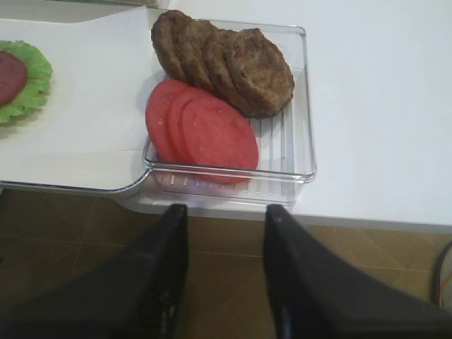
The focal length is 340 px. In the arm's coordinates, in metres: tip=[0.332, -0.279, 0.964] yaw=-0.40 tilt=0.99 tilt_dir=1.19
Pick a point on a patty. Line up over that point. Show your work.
Patty: at (261, 74)
Spot straight below the gripper: (231, 328)
Gap right in the image ≈ 0.029 m
Gap up in the image ≈ 0.215 m
Image right, in the arm's axes = (cos(yaw), sin(yaw)) = (cos(-0.40), sin(-0.40)) = (0.921, -0.389)
Image up, in the arm's axes = (-sin(yaw), cos(yaw)) = (0.389, 0.921)
Move = gap right * image right + gap up * image up = 0.029 * (0.921, -0.389) + 0.215 * (0.389, 0.921) = (0.110, 0.187) m
Goal = tip + move = (0.332, -0.279) + (0.110, 0.187) = (0.442, -0.092) m
Length of the move = sqrt(0.110^2 + 0.187^2) = 0.217 m
Lined up to begin with (within 0.02 m)? 0.217 >= 0.02, so no
